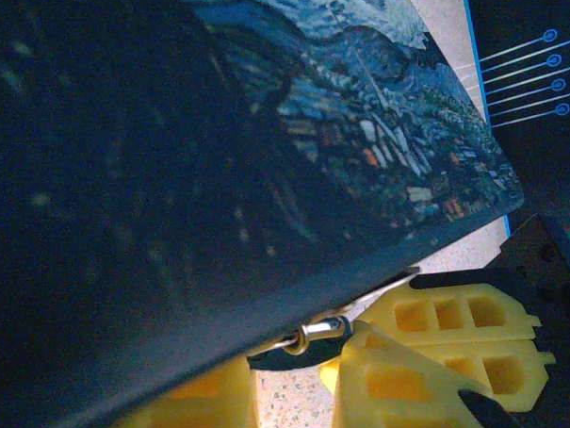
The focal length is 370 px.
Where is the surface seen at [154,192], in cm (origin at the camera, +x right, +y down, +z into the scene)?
(-1.7, -0.3, 4.8)

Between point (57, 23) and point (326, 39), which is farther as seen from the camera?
point (326, 39)

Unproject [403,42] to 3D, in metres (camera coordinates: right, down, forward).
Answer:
(0.034, -0.050, 0.105)

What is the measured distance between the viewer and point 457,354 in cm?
10.9

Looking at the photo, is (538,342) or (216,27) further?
(538,342)

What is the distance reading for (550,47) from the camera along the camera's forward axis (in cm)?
53.8

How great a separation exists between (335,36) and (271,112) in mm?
33

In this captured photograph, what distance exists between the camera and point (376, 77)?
0.087m

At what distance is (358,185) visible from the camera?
70mm

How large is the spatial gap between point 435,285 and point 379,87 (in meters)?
0.073

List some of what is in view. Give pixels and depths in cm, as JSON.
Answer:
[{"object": "starry-night lid", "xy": [384, 109], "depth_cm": 8.5}]

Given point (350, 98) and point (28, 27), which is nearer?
point (28, 27)

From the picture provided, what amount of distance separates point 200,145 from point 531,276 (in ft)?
0.448

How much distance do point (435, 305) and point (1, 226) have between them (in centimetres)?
12.0

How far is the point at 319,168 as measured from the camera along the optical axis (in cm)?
6.6

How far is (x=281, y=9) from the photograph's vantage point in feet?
0.241

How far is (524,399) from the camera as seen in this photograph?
0.099 m

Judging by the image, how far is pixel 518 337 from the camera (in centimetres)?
10.9
